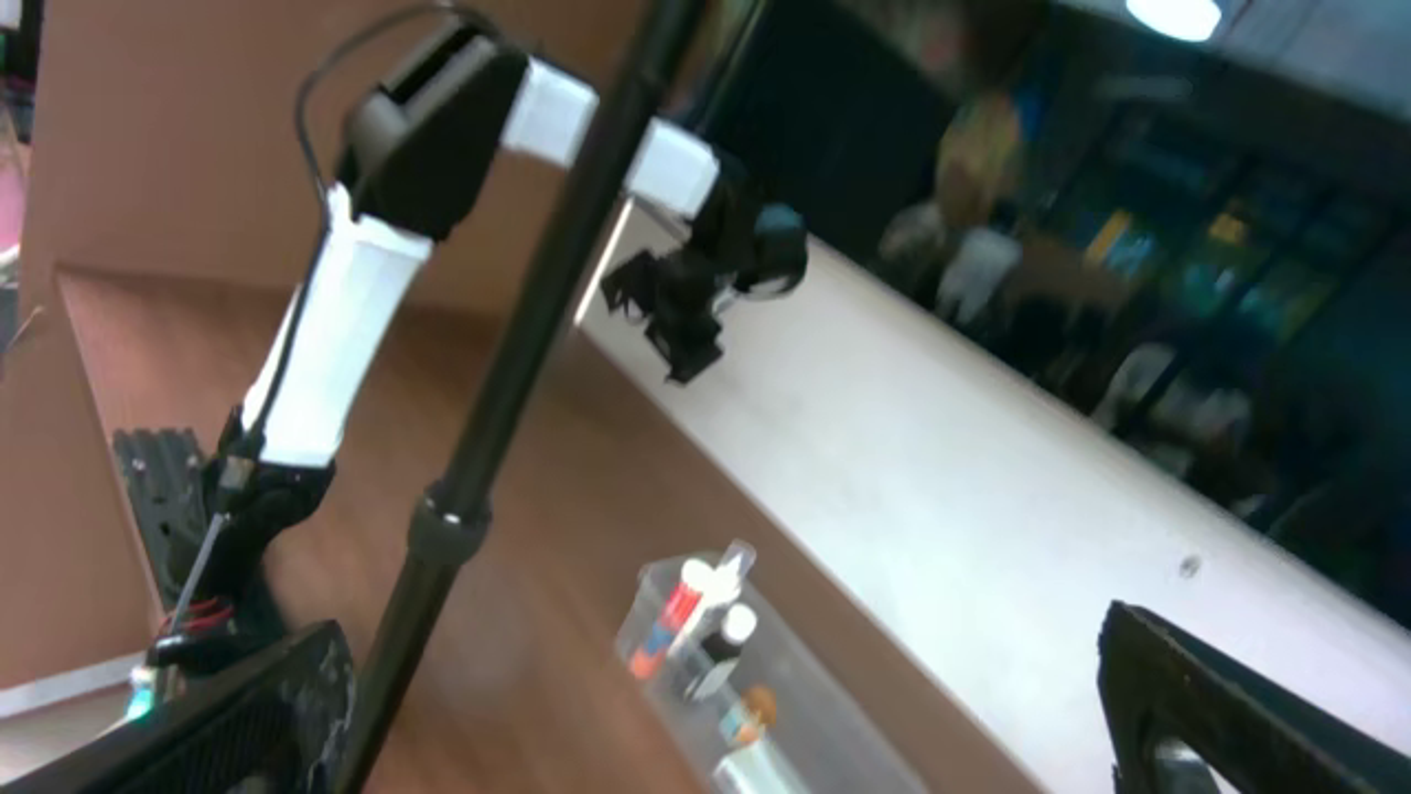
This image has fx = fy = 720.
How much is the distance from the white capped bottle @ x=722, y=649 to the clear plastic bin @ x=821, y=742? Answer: That's roughly 13.1 centimetres.
